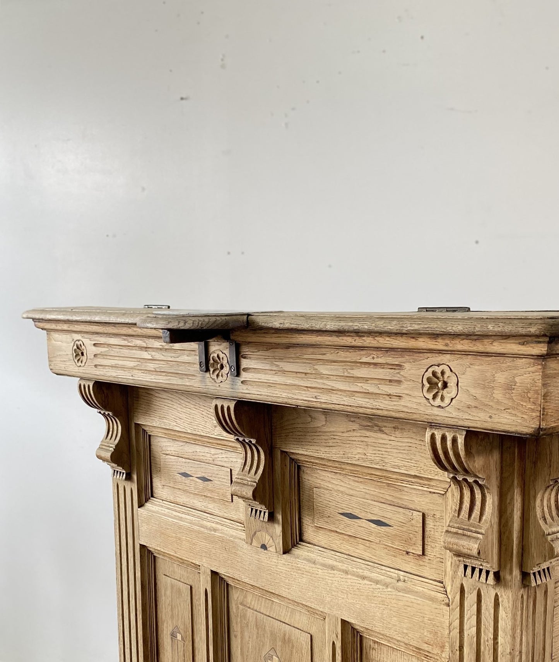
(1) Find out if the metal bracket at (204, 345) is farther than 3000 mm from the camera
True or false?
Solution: False
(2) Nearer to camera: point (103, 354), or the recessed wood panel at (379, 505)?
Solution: The recessed wood panel at (379, 505)
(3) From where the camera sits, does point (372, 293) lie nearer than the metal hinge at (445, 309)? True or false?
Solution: False
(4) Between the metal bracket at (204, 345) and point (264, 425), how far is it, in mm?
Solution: 194 mm
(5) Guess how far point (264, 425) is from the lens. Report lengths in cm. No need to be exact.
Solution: 212 cm
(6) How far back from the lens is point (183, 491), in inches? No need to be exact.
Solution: 94 in
